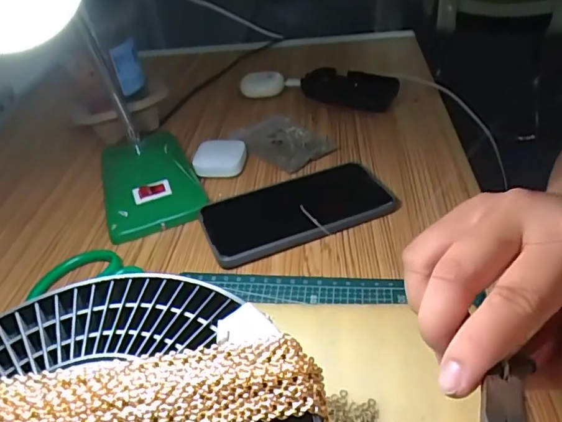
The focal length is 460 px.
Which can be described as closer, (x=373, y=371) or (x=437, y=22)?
(x=373, y=371)

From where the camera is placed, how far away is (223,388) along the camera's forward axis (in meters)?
0.125

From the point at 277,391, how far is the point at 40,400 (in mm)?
66

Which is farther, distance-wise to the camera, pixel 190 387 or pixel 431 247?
pixel 431 247

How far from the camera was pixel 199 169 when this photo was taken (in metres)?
0.457

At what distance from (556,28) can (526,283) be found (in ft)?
5.068

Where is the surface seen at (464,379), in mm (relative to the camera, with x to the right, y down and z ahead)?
(63, 58, 158)

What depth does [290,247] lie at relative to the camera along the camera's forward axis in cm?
36.8

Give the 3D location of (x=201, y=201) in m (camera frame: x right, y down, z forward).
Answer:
(-0.072, -0.009, 0.416)

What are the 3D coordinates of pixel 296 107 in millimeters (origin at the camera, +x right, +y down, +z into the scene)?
(19, -126, 562)

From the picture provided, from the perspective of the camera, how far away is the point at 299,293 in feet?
1.081

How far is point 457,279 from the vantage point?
0.577 feet

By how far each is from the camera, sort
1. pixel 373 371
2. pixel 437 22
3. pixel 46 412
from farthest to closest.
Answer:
1. pixel 437 22
2. pixel 373 371
3. pixel 46 412

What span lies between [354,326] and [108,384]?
0.178 m

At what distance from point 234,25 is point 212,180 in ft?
2.027

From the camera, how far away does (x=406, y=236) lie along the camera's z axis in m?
0.602

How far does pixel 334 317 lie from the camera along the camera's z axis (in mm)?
286

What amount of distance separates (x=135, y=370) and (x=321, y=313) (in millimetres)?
172

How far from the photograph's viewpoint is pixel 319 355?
0.265 m

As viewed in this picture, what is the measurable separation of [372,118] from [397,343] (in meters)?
0.322

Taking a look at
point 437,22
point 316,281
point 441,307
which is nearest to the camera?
point 441,307

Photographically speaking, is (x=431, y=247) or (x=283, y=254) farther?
(x=283, y=254)

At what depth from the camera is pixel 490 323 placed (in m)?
0.161
